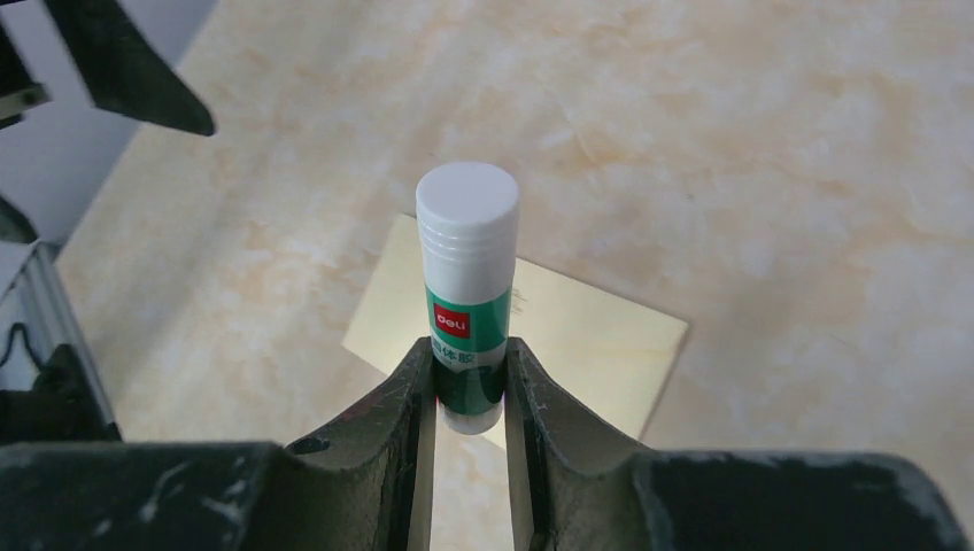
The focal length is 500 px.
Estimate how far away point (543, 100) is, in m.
0.345
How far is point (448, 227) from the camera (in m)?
0.091
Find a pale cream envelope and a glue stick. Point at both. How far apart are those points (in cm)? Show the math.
Pale cream envelope: at (603, 341), depth ≈ 28.4 cm
Glue stick: at (468, 189), depth ≈ 9.5 cm
Offset in the image plane ≈ 8.8 cm
Depth offset = 28.4 - 9.5 = 18.9 cm
Straight-line distance = √(offset in the image plane² + depth offset²) = √(8.8² + 18.9²) = 20.8 cm
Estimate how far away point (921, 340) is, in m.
0.219
